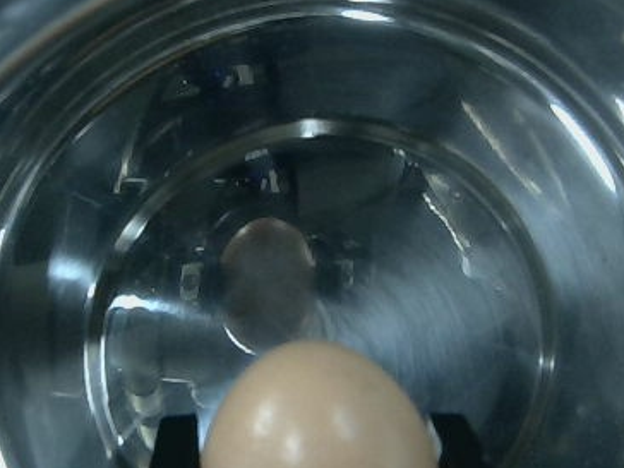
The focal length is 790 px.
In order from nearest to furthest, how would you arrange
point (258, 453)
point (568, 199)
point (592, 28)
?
point (258, 453) < point (592, 28) < point (568, 199)

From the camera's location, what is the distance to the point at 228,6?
16.7 centimetres

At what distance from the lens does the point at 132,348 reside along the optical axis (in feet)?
0.72

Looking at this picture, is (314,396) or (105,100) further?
(105,100)

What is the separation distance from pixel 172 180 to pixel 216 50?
0.04 meters

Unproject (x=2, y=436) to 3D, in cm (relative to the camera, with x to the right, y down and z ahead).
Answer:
(-7.8, 5.1, 19.9)

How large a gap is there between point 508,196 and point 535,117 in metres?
0.03

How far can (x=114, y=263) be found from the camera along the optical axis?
0.719ft

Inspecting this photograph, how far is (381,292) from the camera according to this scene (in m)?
0.23

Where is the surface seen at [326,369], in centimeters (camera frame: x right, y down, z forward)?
(0.2, 2.4, 14.4)

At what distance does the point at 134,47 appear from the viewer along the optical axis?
0.551 ft

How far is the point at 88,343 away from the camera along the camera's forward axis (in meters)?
0.22

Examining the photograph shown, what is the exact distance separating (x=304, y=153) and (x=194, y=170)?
3.1 centimetres

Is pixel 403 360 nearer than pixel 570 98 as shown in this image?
No

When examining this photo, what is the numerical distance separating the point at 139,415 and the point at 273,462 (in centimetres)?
9.2

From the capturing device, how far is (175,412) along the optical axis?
0.716ft

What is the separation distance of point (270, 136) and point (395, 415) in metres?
0.10

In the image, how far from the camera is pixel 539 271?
0.23m

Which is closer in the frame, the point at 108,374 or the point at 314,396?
the point at 314,396

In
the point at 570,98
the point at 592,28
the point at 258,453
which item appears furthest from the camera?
the point at 570,98

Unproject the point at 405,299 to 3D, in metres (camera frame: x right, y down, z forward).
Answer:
(0.026, 0.018, 0.230)

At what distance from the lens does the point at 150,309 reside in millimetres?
223
